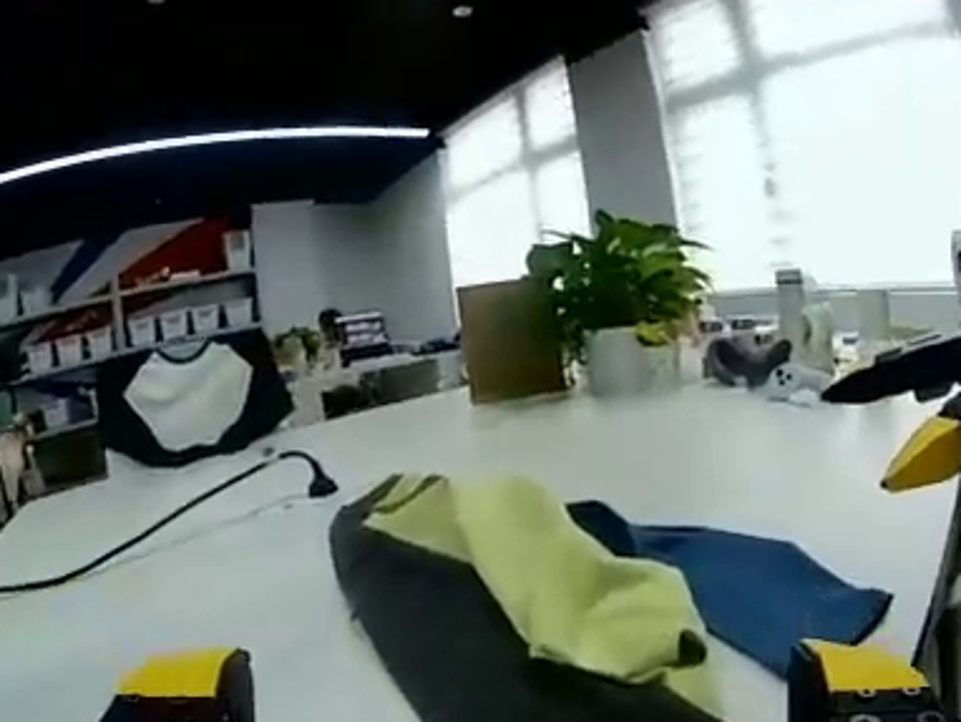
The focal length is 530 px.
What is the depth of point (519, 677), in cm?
23.1
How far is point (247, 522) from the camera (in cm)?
52.2
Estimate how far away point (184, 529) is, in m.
0.51
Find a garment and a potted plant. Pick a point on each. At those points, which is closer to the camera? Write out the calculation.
Garment: pixel (763, 594), depth ≈ 27.4 cm
Potted plant: pixel (622, 285), depth ≈ 97.6 cm
Depths: 27.4 < 97.6
Closer to the camera: garment
